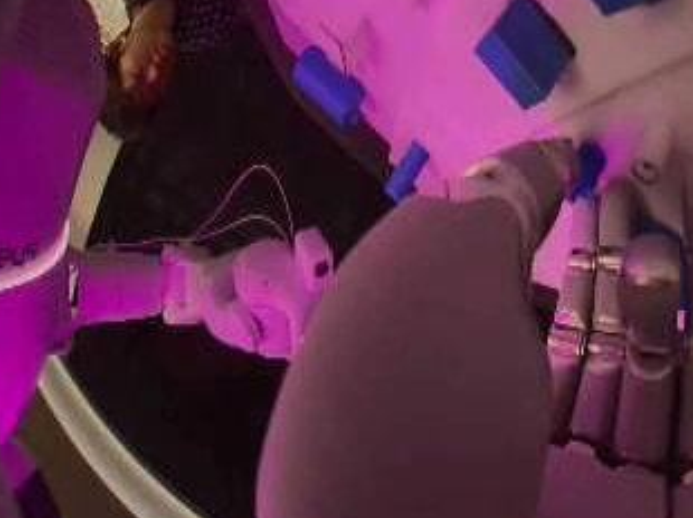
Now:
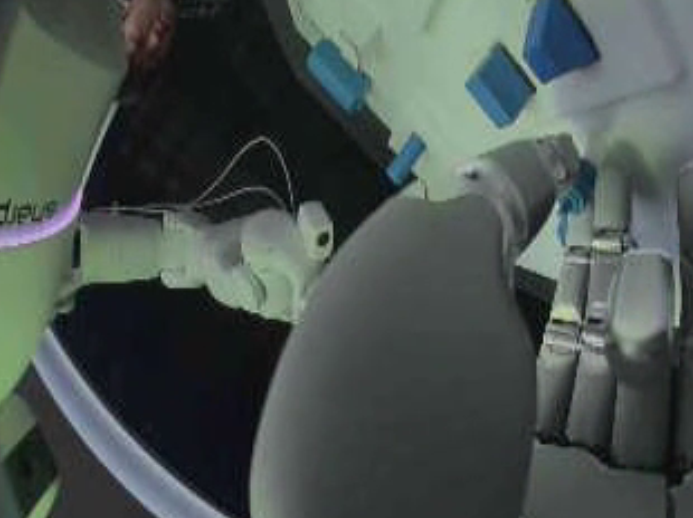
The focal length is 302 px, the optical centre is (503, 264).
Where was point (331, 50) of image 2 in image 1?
[317, 55]
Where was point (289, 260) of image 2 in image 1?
[286, 293]
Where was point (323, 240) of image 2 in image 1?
[320, 269]
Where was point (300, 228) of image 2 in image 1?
[298, 258]
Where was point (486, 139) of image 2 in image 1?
[500, 134]
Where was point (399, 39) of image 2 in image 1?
[389, 22]
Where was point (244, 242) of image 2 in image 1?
[240, 276]
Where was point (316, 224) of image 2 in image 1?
[314, 252]
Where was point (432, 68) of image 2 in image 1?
[431, 51]
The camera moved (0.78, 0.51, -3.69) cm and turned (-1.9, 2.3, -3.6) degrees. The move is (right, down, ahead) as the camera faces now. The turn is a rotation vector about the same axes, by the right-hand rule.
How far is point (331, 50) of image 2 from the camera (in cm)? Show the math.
In image 1: (317, 55)
Lens distortion: too large to triangulate
Depth ≈ 22.1 cm
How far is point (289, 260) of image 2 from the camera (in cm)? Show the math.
In image 1: (286, 293)
Lens distortion: too large to triangulate
Depth ≈ 30.7 cm
